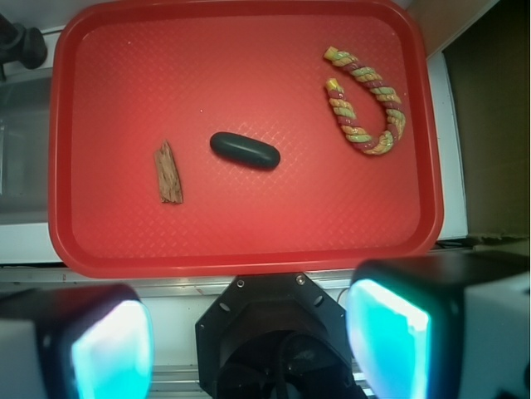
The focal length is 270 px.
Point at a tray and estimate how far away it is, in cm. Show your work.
Pixel: (250, 250)
Edge pixels: (51, 139), (436, 139)
Apparent size = 436 - 51 = 385 px
Physical size ≈ 39.8 cm
Distance from the camera = focal length · physical size / apparent size = 270 · 39.8 / 385 = 27.9 cm
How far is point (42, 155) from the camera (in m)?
0.281
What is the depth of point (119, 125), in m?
0.281
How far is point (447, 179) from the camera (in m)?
0.299
